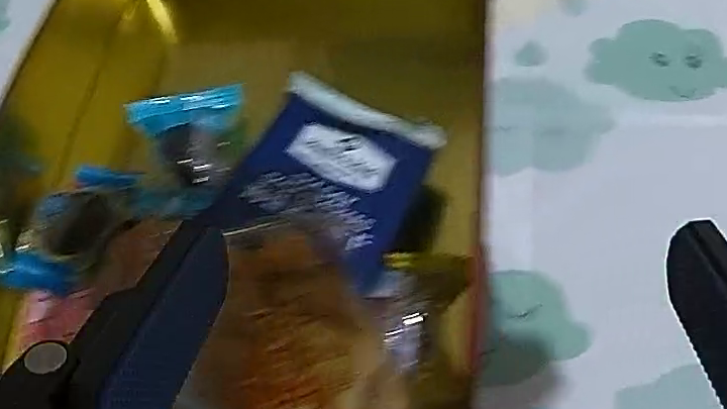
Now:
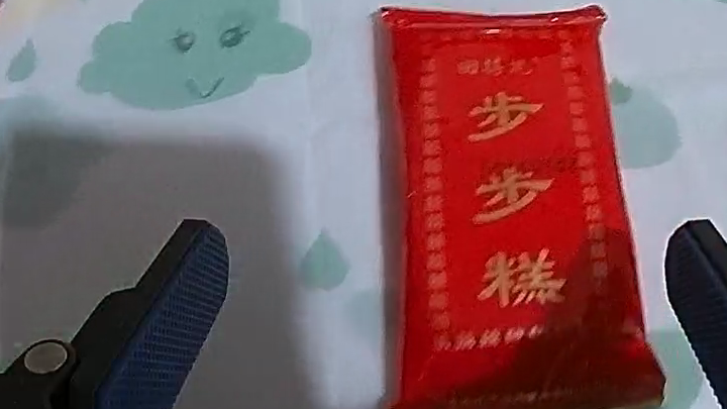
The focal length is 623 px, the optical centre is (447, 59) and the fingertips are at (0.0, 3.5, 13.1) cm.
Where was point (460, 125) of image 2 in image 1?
out of view
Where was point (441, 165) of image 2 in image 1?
out of view
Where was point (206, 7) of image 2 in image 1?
[670, 39]
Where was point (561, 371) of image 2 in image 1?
out of view
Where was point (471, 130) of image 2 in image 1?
out of view
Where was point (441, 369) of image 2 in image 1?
out of view
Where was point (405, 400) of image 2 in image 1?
out of view
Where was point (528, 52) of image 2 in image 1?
out of view
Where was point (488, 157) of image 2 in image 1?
out of view
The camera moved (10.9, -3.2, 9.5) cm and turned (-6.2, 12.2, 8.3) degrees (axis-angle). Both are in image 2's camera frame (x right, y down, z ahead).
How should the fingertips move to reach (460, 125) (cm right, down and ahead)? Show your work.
Match in image 1: out of view, so can't triangulate
Estimated depth ≈ 14.6 cm
Right of the camera = (x - centre x) * depth / focal length = (460 - 447) * 14.6 / 623 = 0.3 cm
Down from the camera = (y - centre y) * depth / focal length = (125 - 59) * 14.6 / 623 = 1.5 cm
Offset = (right, down, depth) - fingertips = (0.3, 1.5, 14.6) - (0.0, 3.5, 13.1) = (0.3, -2.0, 1.5) cm
If I closed now, would that point be between the fingertips? no
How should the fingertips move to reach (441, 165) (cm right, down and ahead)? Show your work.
Match in image 1: out of view, so can't triangulate
Estimated depth ≈ 14.1 cm
Right of the camera = (x - centre x) * depth / focal length = (441 - 447) * 14.1 / 623 = -0.1 cm
Down from the camera = (y - centre y) * depth / focal length = (165 - 59) * 14.1 / 623 = 2.4 cm
Offset = (right, down, depth) - fingertips = (-0.1, 2.4, 14.1) - (0.0, 3.5, 13.1) = (-0.1, -1.1, 1.0) cm
If I closed now, would that point be between the fingertips? maybe
